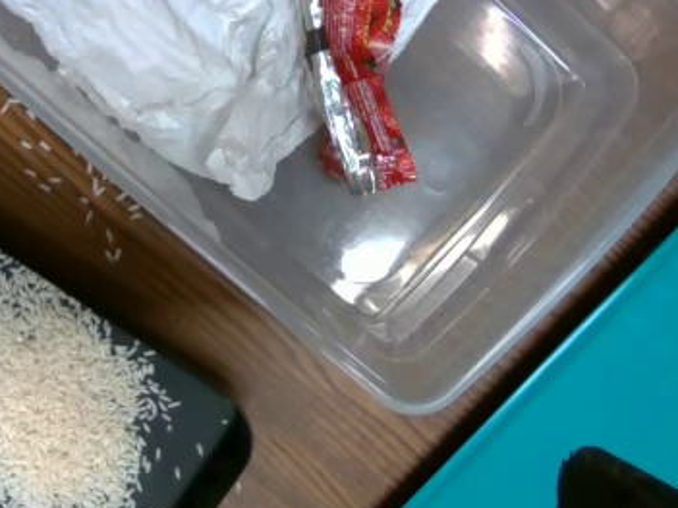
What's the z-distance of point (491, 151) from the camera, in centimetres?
32.3 centimetres

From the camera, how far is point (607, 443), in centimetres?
34.8 centimetres

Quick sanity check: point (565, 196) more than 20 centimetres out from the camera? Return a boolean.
true

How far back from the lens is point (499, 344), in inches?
9.0 inches

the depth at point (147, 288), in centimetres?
31.5 centimetres

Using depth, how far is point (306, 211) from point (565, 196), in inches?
5.1 inches

